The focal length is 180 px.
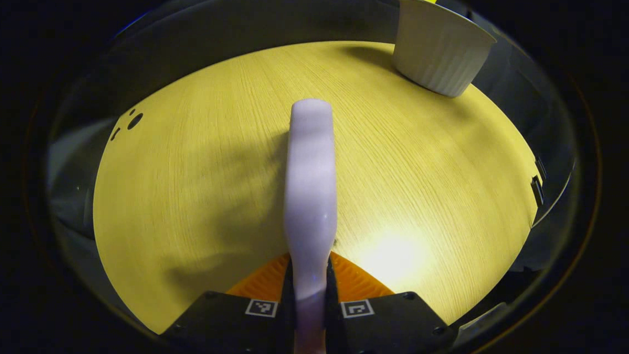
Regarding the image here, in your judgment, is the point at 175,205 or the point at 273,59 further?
the point at 273,59

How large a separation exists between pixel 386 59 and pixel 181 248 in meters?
0.532

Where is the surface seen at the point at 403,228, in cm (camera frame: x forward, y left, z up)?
(14.7, -8.5, -5.6)

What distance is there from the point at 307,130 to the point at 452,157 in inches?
7.83

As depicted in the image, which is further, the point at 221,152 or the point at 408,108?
the point at 408,108

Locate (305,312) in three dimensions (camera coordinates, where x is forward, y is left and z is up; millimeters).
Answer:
(85, 5, -103)

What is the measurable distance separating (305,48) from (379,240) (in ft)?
1.461

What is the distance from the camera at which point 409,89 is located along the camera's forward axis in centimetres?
24.7

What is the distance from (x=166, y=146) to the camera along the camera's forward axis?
0.182 meters

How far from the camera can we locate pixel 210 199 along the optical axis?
0.507 ft

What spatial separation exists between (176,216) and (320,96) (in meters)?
0.249

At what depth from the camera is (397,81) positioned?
25.6cm

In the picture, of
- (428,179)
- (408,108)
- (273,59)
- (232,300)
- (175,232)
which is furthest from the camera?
(273,59)

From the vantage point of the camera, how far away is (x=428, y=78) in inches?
8.61

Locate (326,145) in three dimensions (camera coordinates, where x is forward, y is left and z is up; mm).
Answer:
(132, -9, 27)

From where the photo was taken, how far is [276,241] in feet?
0.465

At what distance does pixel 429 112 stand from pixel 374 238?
0.234 m

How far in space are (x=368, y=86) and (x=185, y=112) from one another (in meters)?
0.301

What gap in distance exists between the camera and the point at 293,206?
0.114 m

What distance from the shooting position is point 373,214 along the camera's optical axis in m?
0.154

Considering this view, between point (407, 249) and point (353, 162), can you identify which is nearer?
point (407, 249)

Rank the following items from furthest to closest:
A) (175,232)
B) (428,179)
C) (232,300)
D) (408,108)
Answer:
(408,108) > (428,179) > (175,232) > (232,300)

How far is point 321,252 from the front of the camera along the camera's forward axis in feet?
0.353
